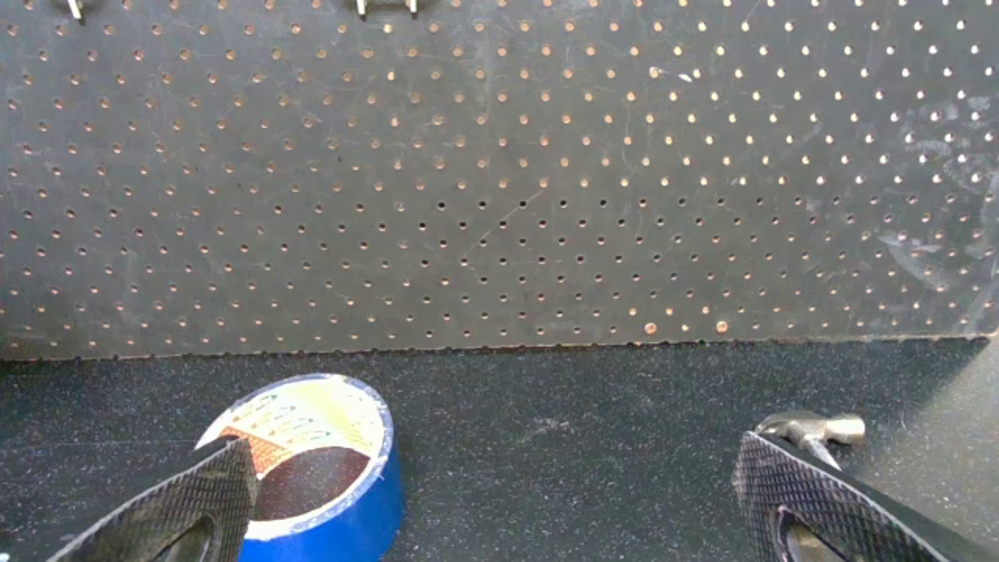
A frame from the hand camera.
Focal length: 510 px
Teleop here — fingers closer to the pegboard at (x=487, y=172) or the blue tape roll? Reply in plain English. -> Measured against the pegboard and the blue tape roll, the gripper tips sit closer to the blue tape roll.
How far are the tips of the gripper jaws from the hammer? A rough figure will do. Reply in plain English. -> From the fingertips, the distance to the hammer comes to 26 cm.
